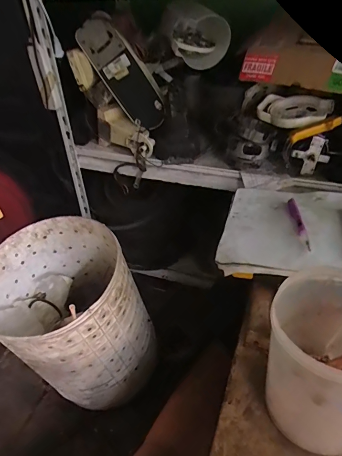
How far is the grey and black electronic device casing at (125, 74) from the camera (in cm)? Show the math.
Edge pixels: (85, 20), (160, 126)
Real size ≈ 30.0 cm
Apparent size = √((160 - 85)² + (126 - 20)²) = 130 px
Focal length ≈ 360 px
Depth = focal length × real size / apparent size = 360 × 30.0 / 130 = 83.1 cm
